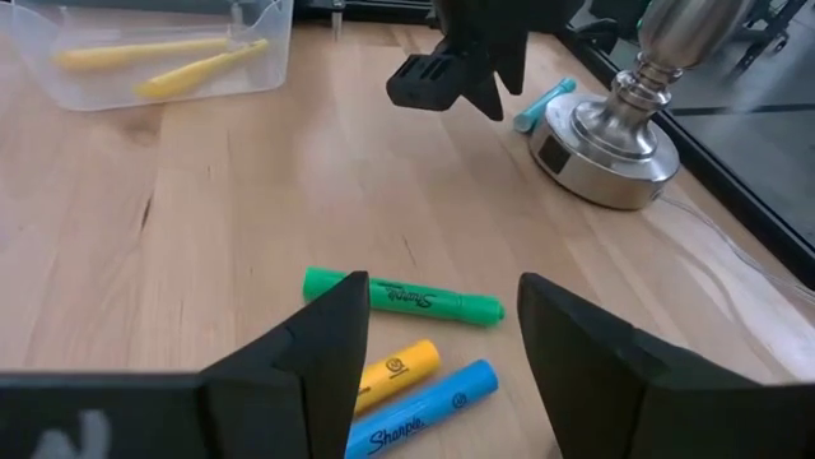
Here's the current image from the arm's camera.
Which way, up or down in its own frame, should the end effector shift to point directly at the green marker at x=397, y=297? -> Down
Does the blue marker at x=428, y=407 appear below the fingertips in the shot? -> Yes
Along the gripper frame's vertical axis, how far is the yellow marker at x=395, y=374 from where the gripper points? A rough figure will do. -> 3 inches down
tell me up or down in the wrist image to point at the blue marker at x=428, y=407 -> Down
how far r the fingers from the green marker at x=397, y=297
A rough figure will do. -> 5 inches
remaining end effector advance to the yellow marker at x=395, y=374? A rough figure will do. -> 3 inches
